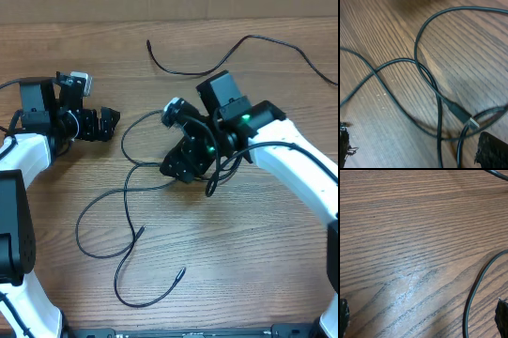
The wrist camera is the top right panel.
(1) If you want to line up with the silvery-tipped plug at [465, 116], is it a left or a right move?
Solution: right
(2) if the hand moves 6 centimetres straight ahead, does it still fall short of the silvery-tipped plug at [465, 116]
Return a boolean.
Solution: true
